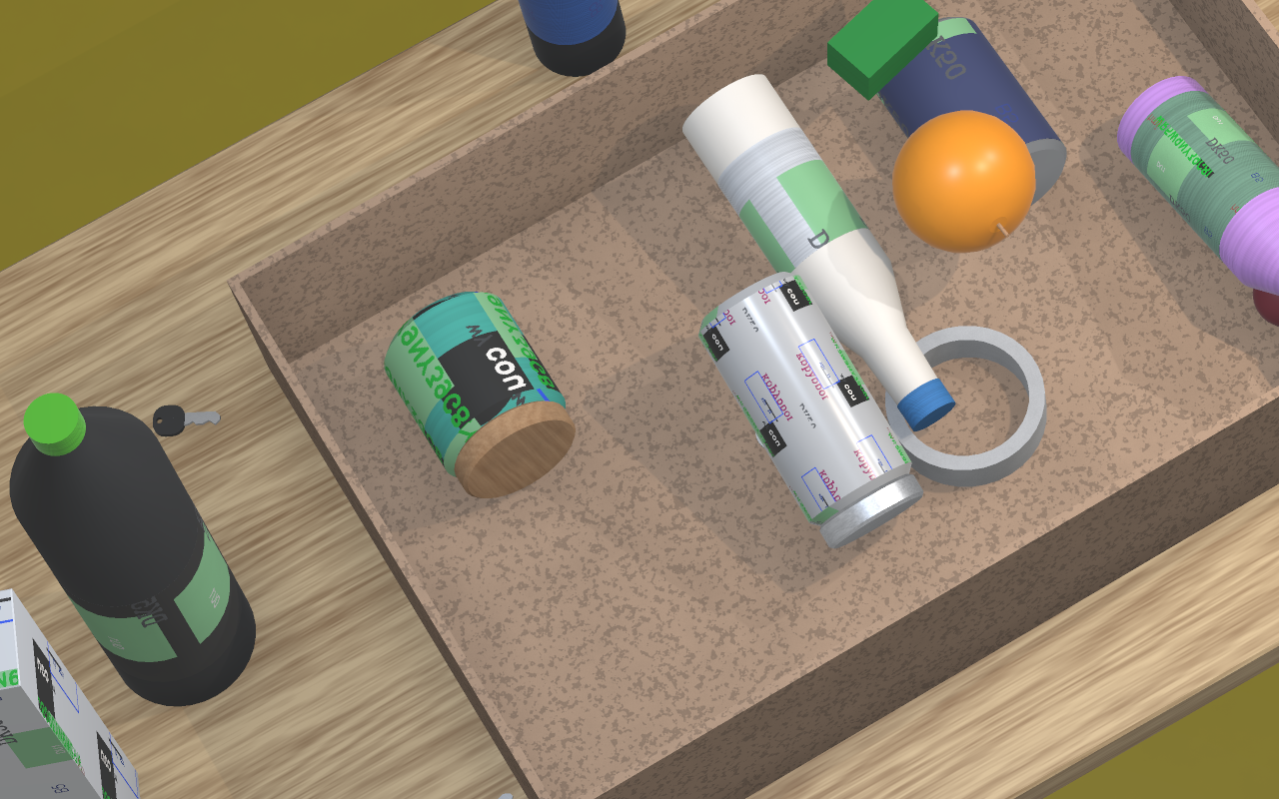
Q1. dist the jar at (480, 394) to the bottle at (813, 235)?
A1. The Euclidean distance from the jar at (480, 394) to the bottle at (813, 235) measures 0.2 m.

Q2. I'm wondering how far the block at (881, 42) is from the spot at (108, 317).
A2. The straight-line distance between the spot at (108, 317) and the block at (881, 42) is 0.5 m.

Q3. I want to know how far the jar at (480, 394) is from the camera.
A3. In camera coordinates, the jar at (480, 394) has a depth of 2.5 m.

Q4. What depth does the camera see the spot at (481, 117) at?
A4. The spot at (481, 117) has a depth from the camera of 2.7 m.

Q5. what depth is the bottle at (813, 235) at
A5. The z-distance from the camera to the bottle at (813, 235) is 2.5 m.

